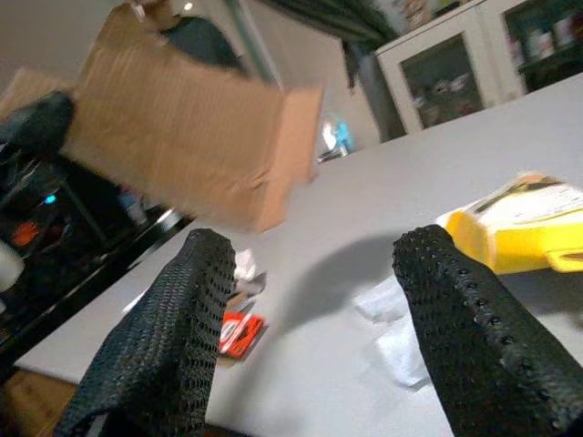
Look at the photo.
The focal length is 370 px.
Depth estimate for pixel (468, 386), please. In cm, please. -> 6.5cm
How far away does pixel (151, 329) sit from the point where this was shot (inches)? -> 2.4in
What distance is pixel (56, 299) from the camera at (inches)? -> 39.4in
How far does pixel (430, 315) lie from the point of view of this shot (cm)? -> 8.2cm
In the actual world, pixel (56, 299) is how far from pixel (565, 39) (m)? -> 1.746m
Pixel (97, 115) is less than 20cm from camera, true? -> no
